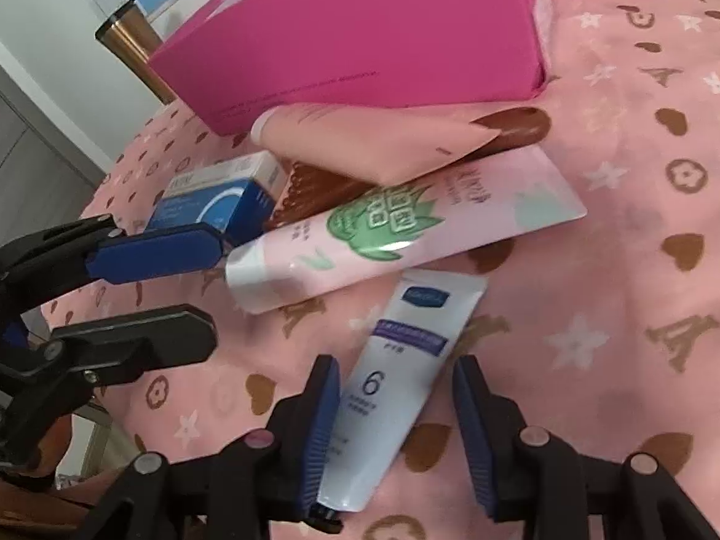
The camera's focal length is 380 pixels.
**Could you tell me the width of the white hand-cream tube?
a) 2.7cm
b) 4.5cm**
a) 2.7cm

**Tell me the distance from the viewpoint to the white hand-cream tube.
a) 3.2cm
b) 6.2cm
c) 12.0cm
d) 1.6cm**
c) 12.0cm

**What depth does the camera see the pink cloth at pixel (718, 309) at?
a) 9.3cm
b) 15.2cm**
a) 9.3cm

